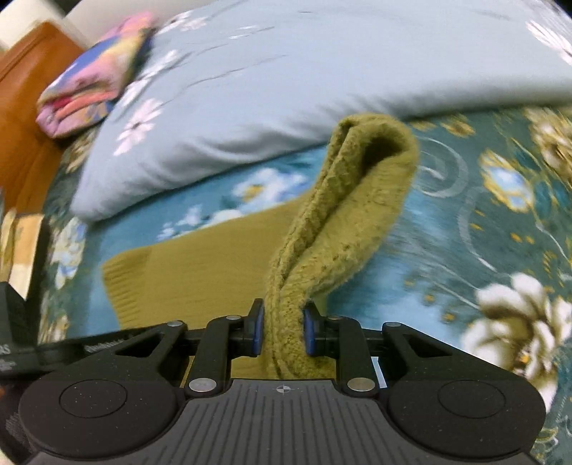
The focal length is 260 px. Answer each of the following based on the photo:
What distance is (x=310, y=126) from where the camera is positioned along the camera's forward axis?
32.6 cm

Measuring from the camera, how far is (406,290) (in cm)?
24.7

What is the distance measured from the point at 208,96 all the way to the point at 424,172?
1.230 ft

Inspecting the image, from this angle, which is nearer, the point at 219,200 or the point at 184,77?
the point at 219,200

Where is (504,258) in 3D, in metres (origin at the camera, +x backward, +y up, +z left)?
(-0.213, -0.014, -0.235)

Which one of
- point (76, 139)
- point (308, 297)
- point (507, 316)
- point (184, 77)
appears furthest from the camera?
point (76, 139)

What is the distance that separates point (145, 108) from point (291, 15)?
1.349ft

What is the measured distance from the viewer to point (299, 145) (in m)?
0.346

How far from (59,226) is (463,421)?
0.884 m

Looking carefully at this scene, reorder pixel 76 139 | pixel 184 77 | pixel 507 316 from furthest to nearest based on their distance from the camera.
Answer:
pixel 76 139 → pixel 184 77 → pixel 507 316

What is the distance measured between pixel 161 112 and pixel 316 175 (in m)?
0.361

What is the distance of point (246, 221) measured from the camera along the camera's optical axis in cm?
33.0

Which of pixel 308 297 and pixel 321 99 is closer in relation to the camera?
pixel 308 297

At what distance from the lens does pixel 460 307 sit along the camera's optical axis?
0.717 ft

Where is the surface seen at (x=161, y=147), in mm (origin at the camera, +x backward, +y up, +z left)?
(-377, 156, 194)

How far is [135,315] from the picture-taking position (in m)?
0.323

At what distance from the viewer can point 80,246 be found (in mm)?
494

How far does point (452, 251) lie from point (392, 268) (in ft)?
0.228

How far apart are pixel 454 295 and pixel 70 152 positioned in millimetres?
1203

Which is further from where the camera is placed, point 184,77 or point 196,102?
point 184,77

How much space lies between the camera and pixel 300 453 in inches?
1.51

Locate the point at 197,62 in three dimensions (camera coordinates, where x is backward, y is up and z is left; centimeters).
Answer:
(-50.7, 43.5, 20.6)

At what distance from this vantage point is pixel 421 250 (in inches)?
10.02
